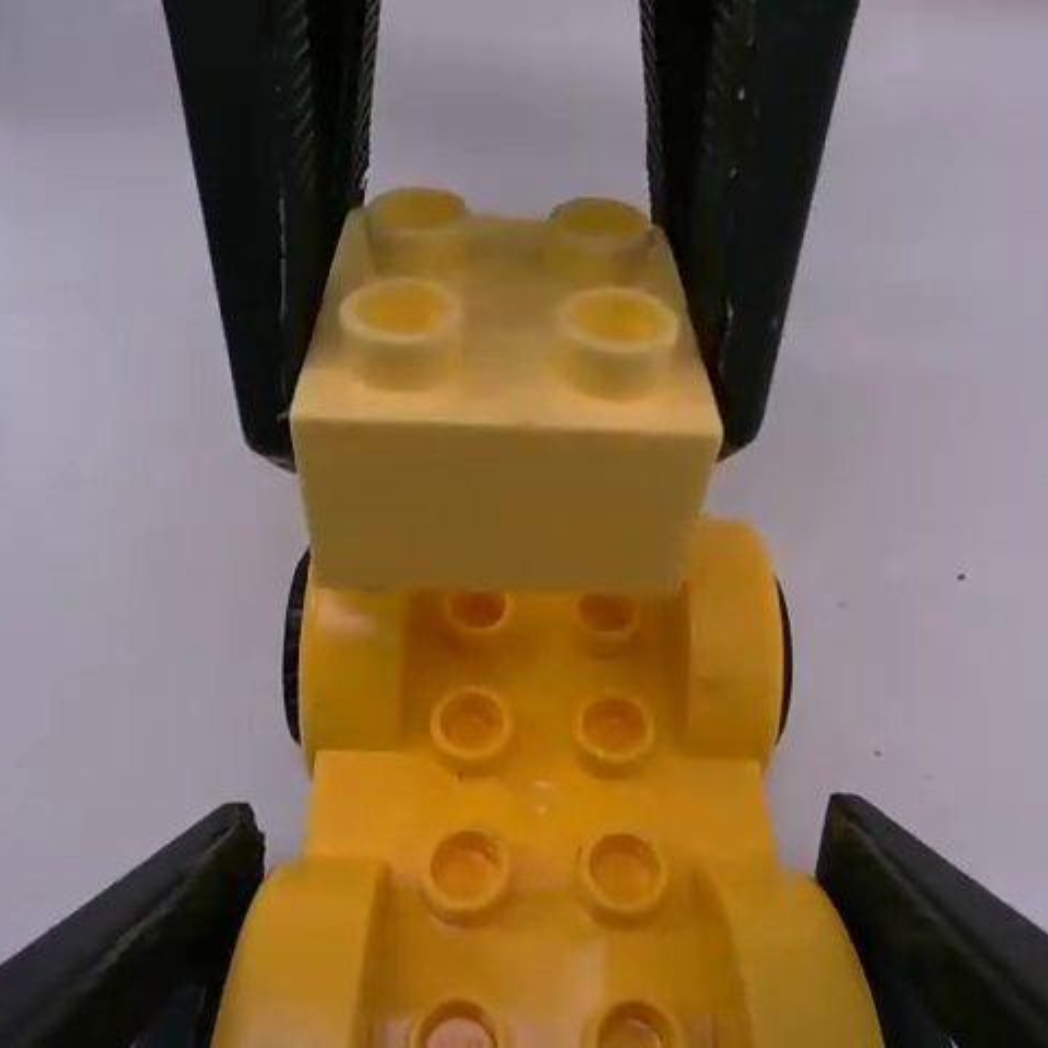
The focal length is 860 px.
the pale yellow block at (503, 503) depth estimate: 7.5 centimetres
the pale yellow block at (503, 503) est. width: 3.4 centimetres
